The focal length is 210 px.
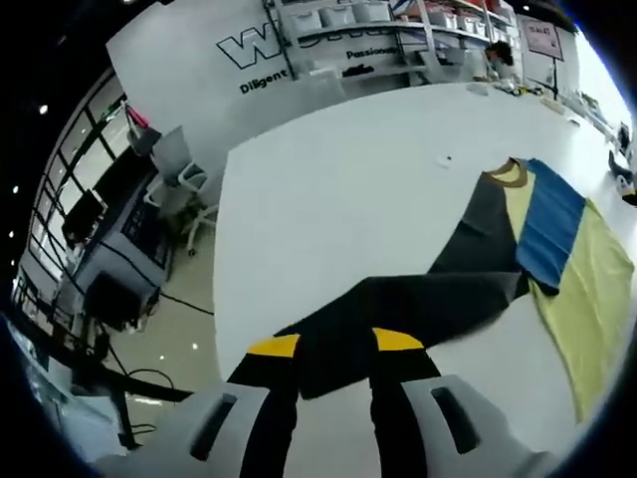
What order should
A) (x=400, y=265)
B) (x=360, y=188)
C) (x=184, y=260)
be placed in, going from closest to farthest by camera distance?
(x=400, y=265) < (x=360, y=188) < (x=184, y=260)

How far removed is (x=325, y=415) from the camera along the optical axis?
0.160m

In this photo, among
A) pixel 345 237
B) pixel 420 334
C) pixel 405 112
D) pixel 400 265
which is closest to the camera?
pixel 420 334

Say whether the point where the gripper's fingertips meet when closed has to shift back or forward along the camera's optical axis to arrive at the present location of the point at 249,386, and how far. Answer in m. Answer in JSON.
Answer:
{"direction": "back", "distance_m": 0.064}

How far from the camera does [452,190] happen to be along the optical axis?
33.4 centimetres

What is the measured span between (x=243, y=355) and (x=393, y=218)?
0.286 m

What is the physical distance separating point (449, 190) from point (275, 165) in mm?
398

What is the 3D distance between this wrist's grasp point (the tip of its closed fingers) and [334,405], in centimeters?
12.8

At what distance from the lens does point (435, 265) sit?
0.246 metres

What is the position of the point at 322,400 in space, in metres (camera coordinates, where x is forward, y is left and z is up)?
(0.172, 0.001, -0.168)

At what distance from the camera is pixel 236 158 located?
58.8 cm

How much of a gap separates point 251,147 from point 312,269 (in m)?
0.530

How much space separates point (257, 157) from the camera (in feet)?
1.805

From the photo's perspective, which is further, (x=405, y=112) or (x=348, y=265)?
(x=405, y=112)

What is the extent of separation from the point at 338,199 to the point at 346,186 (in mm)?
39

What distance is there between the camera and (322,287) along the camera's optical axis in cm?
26.1

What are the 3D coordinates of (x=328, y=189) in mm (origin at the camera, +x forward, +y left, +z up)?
(387, -10, 92)

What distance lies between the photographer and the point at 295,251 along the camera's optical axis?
0.306 meters

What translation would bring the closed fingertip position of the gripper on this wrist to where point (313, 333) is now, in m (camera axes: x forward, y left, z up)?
(0.097, 0.009, -0.055)

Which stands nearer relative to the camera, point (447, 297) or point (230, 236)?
point (447, 297)

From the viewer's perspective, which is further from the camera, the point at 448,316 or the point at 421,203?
the point at 421,203

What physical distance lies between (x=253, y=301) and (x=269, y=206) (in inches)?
7.49

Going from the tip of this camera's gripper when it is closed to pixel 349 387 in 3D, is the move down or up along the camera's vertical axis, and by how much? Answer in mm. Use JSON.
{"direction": "down", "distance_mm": 103}

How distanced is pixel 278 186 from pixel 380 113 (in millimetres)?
525

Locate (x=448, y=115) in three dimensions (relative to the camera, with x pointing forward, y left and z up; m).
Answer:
(0.615, -0.489, 0.487)

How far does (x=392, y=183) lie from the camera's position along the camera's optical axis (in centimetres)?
37.0

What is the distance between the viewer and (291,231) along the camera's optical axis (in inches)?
13.13
